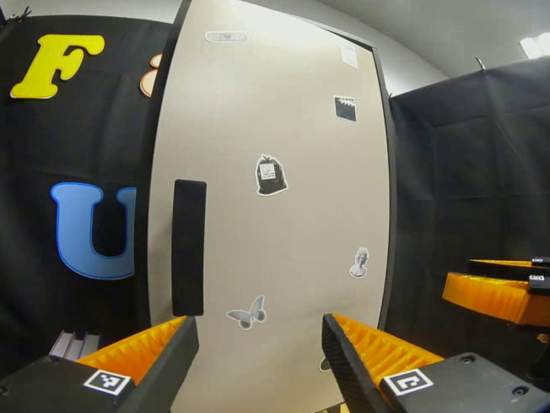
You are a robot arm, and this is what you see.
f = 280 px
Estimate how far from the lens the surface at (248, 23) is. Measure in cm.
34

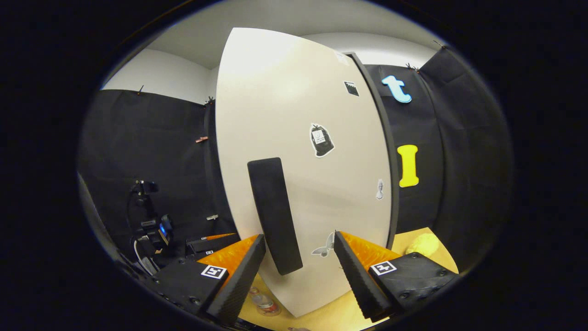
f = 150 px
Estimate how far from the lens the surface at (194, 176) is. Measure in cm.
78

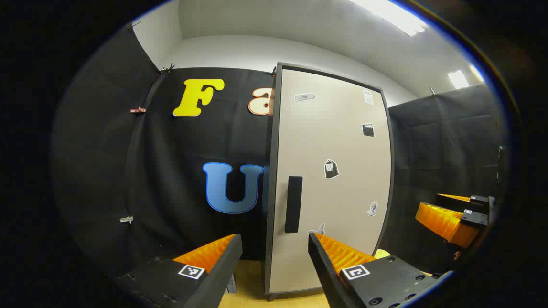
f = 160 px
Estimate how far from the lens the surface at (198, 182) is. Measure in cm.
71

